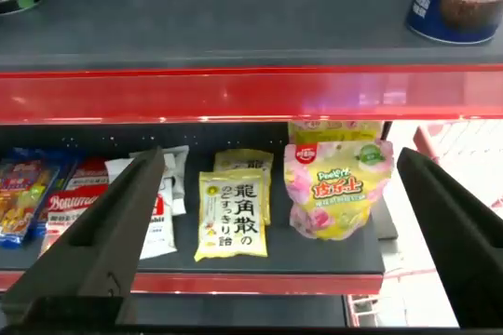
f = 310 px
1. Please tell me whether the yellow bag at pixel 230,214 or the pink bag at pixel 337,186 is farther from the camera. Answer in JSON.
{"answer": "yellow bag"}
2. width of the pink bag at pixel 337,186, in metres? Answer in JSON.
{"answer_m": 0.152}
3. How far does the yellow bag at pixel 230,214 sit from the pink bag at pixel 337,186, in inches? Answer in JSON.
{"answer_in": 8.3}
